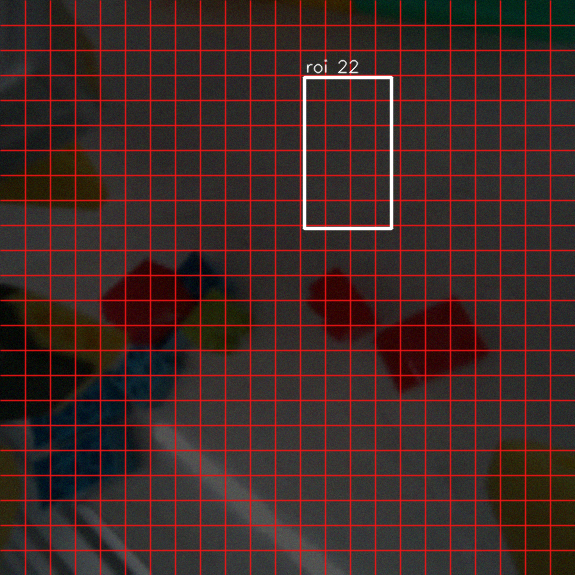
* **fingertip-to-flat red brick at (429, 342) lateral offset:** right: 8.9 centimeters
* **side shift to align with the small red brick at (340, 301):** right: 4.7 centimeters
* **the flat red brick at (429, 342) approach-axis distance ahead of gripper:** 12.7 centimeters
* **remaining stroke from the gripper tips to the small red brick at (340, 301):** 14.5 centimeters
